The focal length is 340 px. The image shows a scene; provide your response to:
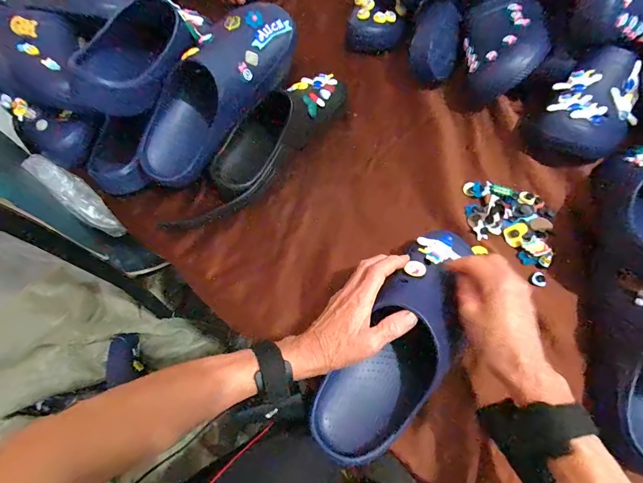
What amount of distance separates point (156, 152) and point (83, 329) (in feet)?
2.14

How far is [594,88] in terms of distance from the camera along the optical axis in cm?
50.7

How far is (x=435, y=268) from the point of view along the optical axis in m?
0.40

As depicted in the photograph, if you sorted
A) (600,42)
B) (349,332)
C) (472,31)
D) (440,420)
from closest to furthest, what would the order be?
(349,332)
(440,420)
(600,42)
(472,31)

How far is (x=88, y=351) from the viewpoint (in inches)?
33.67

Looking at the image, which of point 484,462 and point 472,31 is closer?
point 484,462

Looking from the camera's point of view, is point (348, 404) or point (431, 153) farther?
point (431, 153)

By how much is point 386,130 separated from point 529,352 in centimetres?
42.1

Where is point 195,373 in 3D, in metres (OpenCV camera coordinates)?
(-0.110, 0.115, 0.295)

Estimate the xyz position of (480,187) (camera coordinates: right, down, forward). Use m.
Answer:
(0.241, -0.082, 0.515)

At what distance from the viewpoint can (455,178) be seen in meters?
0.54

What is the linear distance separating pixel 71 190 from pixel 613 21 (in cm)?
85.2

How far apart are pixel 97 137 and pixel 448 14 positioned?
63.6cm

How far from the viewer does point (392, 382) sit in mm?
377

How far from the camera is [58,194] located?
1.783 ft

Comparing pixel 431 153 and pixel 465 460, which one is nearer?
pixel 465 460

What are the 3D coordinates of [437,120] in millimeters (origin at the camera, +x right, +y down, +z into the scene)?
(202, -209, 591)

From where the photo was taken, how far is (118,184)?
20.73 inches

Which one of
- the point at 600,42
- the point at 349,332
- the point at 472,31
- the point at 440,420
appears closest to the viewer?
the point at 349,332

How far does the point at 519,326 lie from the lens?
298 millimetres

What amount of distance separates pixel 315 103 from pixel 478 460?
1.642ft

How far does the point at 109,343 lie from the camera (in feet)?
2.82

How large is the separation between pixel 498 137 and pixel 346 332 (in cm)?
44.5
